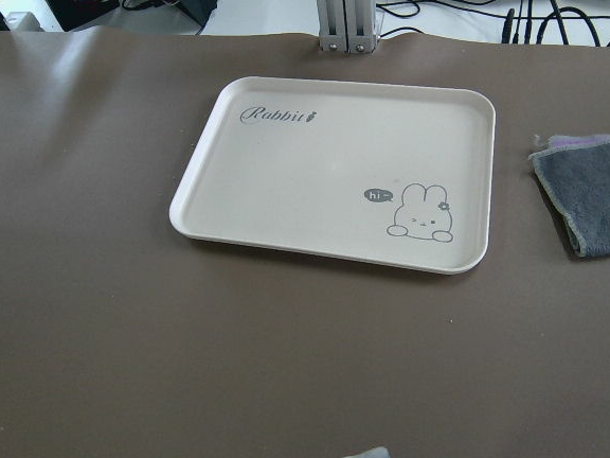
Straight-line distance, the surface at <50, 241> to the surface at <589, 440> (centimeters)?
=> 51.7
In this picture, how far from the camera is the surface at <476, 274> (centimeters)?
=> 42.3
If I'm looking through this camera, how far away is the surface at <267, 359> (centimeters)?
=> 41.1
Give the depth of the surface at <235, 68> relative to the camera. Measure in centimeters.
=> 61.6
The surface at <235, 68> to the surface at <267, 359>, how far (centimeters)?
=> 37.6
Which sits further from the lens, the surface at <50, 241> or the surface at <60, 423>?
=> surface at <50, 241>
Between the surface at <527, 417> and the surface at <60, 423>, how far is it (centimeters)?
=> 37.2
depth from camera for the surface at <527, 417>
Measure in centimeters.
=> 35.7
